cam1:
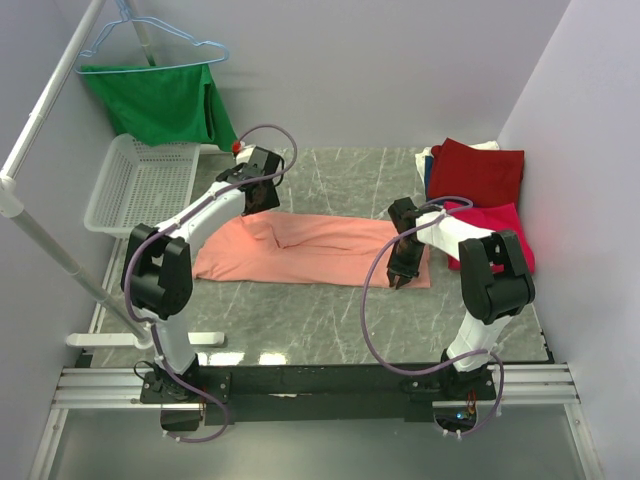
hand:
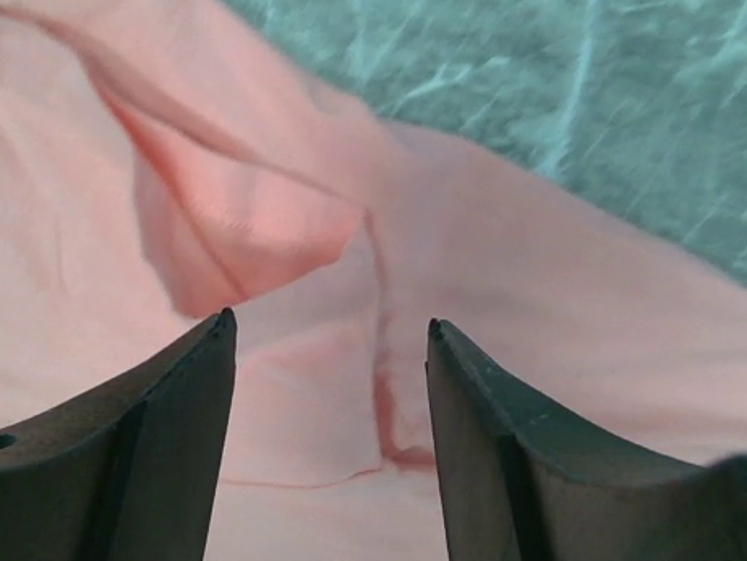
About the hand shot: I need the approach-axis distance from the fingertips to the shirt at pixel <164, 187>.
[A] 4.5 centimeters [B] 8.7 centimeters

[B] 8.7 centimeters

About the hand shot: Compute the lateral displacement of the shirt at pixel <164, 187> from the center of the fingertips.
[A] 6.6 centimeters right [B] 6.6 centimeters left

[B] 6.6 centimeters left

